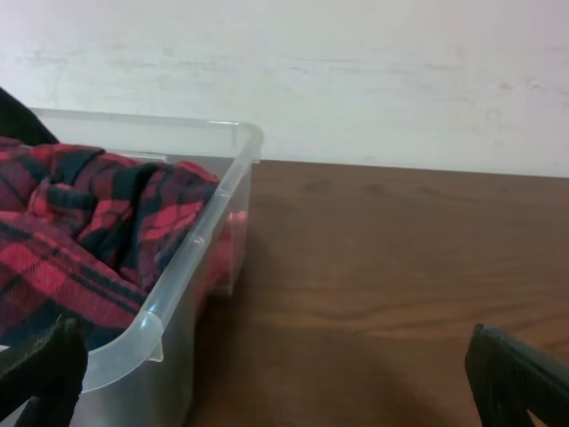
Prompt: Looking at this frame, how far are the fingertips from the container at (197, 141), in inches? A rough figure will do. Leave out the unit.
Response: 12

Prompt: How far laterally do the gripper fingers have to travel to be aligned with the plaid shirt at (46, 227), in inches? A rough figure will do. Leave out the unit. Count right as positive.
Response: -4

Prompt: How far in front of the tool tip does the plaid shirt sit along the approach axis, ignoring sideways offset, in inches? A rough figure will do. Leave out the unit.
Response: 3

